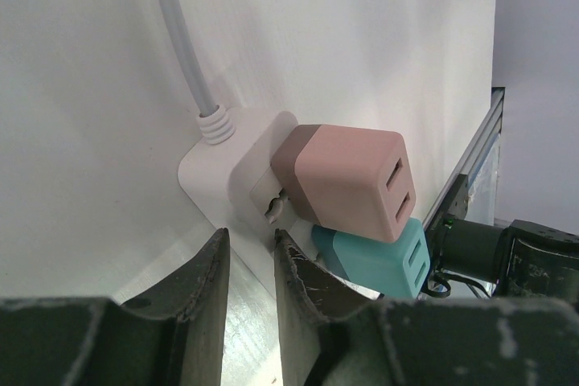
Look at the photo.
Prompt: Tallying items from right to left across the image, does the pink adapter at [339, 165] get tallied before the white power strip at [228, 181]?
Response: yes

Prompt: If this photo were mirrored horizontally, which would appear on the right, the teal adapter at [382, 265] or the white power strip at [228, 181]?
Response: the white power strip

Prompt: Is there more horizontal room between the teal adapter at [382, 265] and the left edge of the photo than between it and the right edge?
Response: yes

